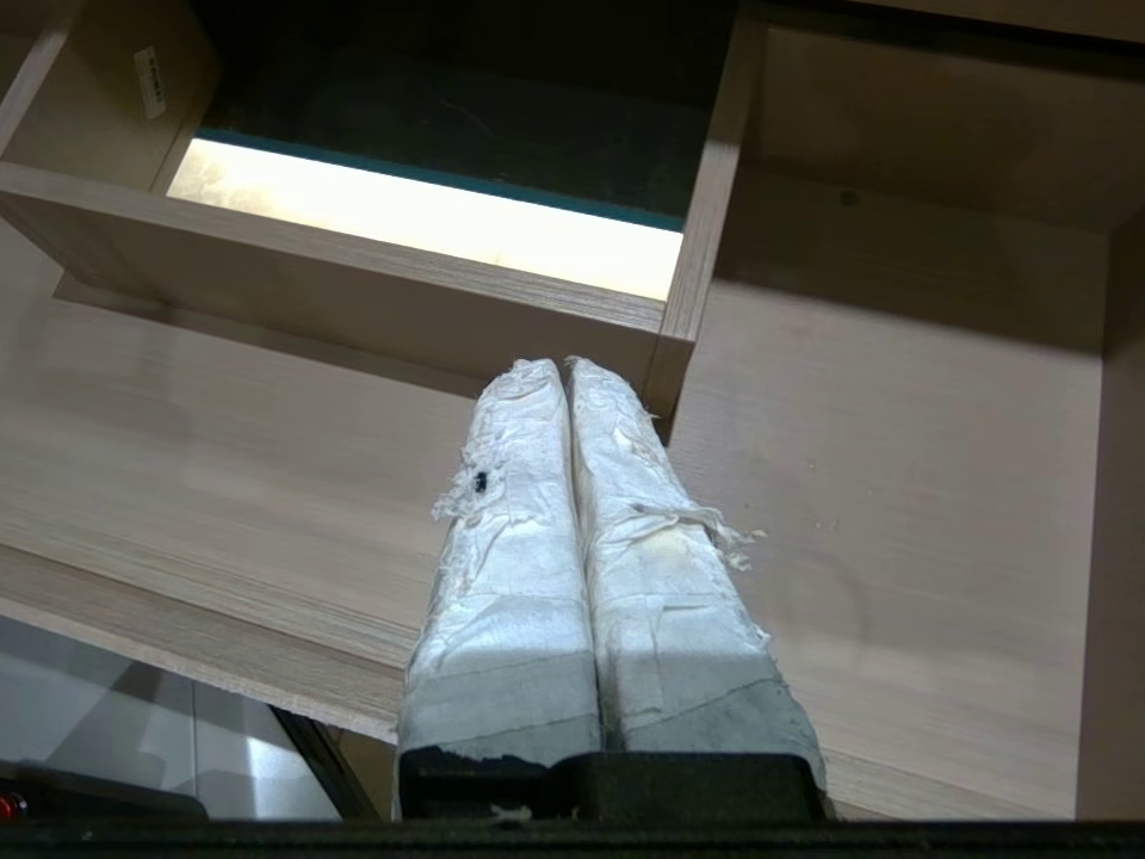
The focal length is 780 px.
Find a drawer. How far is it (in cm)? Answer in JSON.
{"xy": [401, 258], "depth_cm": 39.2}
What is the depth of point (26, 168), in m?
0.430
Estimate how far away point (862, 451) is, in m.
0.463
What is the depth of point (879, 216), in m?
0.510
